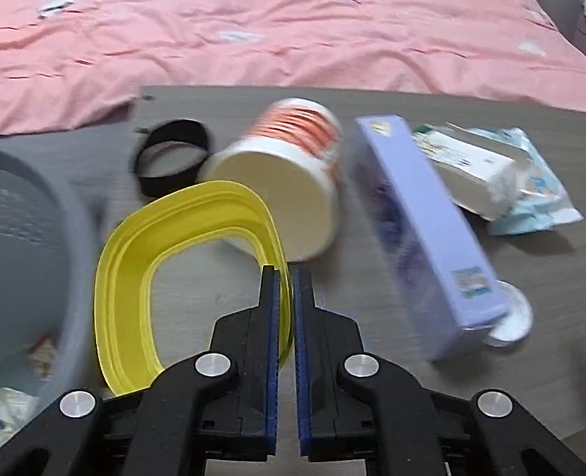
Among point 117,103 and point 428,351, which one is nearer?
point 428,351

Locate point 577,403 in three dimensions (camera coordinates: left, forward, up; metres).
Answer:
(-0.168, 0.199, -0.104)

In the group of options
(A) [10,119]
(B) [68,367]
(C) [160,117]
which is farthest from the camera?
(A) [10,119]

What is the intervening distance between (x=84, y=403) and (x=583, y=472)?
8.6cm

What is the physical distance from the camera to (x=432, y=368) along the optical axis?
8.31 inches

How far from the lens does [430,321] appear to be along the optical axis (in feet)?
0.678

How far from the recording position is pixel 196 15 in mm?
618

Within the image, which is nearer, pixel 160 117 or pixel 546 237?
pixel 546 237

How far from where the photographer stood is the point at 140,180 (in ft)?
0.822

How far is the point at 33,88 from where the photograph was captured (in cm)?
48.1

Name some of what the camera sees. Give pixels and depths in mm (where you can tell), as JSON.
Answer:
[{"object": "small white cap", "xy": [514, 318]}, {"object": "purple box", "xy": [418, 225], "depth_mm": 213}, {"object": "yellow plastic lid", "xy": [117, 301], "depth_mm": 130}, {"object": "pink bed", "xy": [225, 10], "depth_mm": 645}, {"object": "tipped orange-striped paper cup", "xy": [280, 190], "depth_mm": 205}, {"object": "white carton", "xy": [467, 162], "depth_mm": 254}]

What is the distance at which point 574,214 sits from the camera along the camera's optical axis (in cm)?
25.7

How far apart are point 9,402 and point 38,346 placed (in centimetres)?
7.2

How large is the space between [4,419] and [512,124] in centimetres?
57.5

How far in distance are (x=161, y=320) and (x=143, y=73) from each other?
0.401 meters

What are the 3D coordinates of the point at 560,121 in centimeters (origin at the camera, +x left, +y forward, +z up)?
(-29.0, 38.1, 11.6)

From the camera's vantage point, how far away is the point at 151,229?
0.138 m

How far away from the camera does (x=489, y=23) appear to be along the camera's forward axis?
2.496ft
